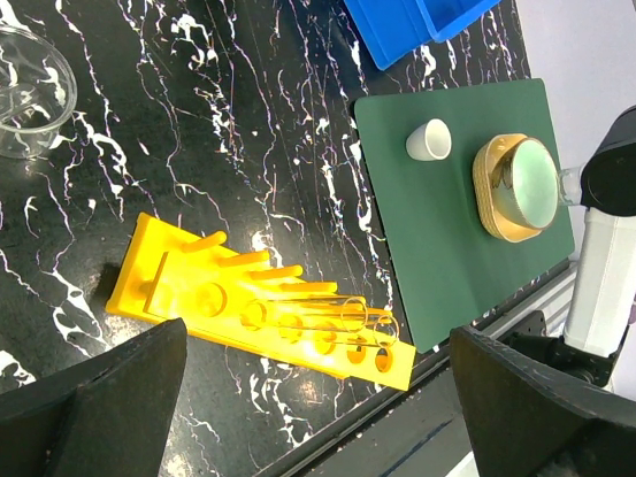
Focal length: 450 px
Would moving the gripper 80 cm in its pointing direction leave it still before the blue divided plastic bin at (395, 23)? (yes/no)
No

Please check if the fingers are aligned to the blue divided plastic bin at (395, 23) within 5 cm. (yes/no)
No

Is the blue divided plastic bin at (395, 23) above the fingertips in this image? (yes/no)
Yes

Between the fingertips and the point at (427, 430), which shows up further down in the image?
The point at (427, 430)

